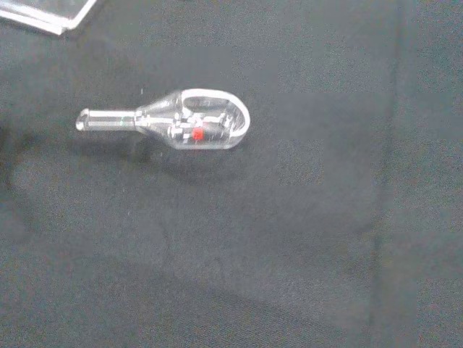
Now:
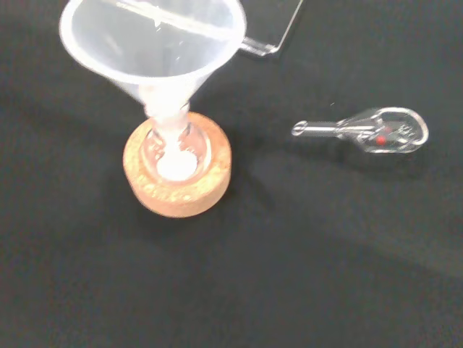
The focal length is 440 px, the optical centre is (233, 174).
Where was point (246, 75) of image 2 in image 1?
[30, 56]
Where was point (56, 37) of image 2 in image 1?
out of view
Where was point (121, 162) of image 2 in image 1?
out of view
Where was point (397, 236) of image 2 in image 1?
[205, 255]
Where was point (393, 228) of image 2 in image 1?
[201, 244]
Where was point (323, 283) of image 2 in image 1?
[92, 330]
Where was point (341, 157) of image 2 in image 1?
[144, 156]
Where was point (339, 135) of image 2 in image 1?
[140, 128]
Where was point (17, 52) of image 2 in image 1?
out of view
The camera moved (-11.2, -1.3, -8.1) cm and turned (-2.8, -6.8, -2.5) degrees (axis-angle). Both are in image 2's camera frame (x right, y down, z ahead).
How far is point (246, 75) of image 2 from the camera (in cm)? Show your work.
In image 1: (30, 56)
Lens distortion: small
Corrected for the turn = (30, 56) rotated by (2.8, 6.8, 2.5) degrees = (93, 31)
Disparity in x = 93 - 246 = -153 px
Pixels from centre = 93 - 233 = -140 px
Depth = (focal length * move right - pixels from centre * move ahead) / disparity = (440 * (-11.2) - (-140) * (-8.1)) / (-153) = (-4928 - 1134) / (-153) = -6062 / (-153) = 39.6 cm
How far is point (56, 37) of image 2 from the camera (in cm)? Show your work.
In image 1: out of view, so can't triangulate
Depth by eye ≈ 41.3 cm
